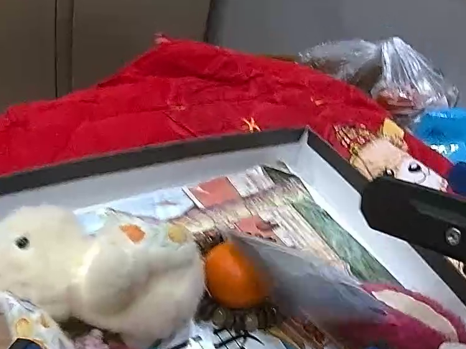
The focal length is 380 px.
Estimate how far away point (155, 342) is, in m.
0.186
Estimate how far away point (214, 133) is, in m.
0.352
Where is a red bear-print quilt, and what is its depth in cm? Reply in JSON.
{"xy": [85, 122], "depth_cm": 33.2}
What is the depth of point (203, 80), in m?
0.413
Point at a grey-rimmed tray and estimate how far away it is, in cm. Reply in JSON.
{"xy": [97, 172], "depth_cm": 24.1}
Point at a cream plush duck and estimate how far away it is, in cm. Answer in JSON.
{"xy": [85, 265], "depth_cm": 15.0}
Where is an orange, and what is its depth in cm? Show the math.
Position in the image: (231, 278)
Edge pixels: (206, 252), (257, 306)
Apparent size = √((257 − 206)² + (306 − 252)²) = 74 px
Physical size ≈ 3.9 cm
Depth = focal length × physical size / apparent size = 380 × 3.9 / 74 = 20.0 cm
